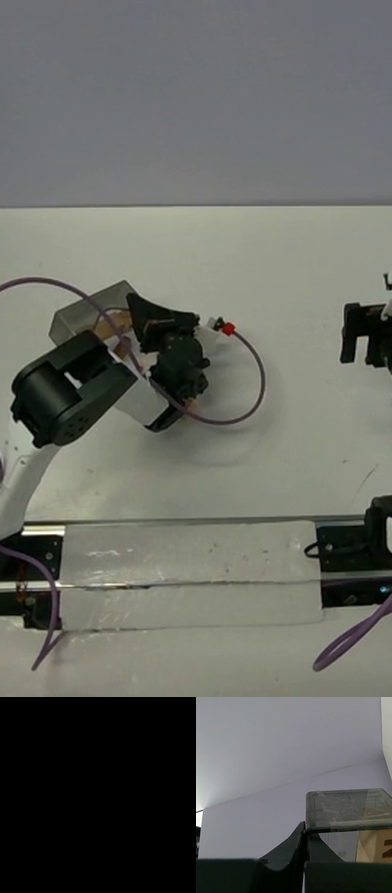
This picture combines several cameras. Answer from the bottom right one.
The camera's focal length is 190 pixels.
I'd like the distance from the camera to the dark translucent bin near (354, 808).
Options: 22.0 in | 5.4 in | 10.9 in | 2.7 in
5.4 in
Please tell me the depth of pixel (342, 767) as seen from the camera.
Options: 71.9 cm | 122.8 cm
71.9 cm
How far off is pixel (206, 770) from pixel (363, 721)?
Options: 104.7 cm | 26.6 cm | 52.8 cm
52.8 cm
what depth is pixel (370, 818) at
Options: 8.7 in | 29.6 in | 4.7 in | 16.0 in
4.7 in
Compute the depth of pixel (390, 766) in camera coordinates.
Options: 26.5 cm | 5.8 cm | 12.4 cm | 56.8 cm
56.8 cm
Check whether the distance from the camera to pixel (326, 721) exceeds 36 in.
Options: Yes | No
No
